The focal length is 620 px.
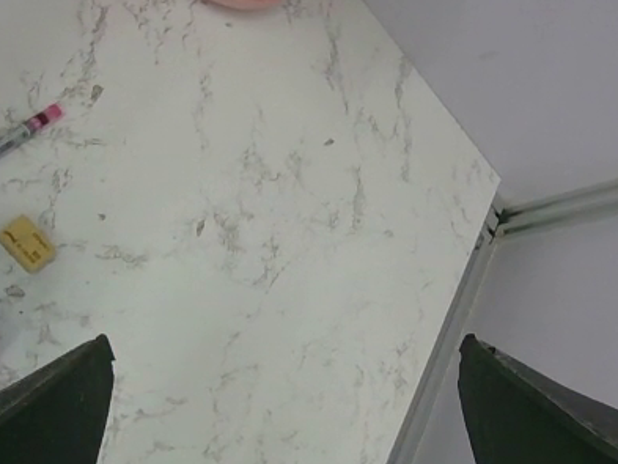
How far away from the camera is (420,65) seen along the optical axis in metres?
0.714

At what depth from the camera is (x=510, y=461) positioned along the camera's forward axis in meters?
0.113

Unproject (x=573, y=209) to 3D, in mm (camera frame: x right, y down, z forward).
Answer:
(312, -25, 736)

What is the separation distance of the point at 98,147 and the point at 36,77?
0.206 ft

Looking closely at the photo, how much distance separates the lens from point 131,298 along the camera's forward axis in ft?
1.464

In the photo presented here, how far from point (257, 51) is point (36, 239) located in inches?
10.87

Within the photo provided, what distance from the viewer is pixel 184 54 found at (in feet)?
1.712

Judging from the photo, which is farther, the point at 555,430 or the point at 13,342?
the point at 13,342

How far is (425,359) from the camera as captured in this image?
63.0 cm

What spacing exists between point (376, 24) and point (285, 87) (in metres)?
0.170

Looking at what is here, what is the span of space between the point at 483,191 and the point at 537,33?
0.643 feet

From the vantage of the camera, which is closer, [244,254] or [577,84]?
[244,254]

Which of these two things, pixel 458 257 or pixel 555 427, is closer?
pixel 555 427

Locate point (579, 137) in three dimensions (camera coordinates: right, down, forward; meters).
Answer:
(0.297, -0.103, 0.689)

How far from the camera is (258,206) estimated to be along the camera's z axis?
537mm

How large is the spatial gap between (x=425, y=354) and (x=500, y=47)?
0.328 metres

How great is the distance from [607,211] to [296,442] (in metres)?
0.449

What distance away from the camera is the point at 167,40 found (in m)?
0.515

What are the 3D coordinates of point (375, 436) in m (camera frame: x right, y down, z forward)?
(0.062, 0.191, 0.566)

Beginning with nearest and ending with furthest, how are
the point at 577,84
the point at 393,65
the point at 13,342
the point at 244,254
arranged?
1. the point at 13,342
2. the point at 244,254
3. the point at 577,84
4. the point at 393,65

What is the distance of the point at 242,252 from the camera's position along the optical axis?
516 millimetres

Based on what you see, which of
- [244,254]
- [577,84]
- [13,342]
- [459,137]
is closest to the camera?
[13,342]

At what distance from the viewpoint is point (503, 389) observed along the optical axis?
0.117 m
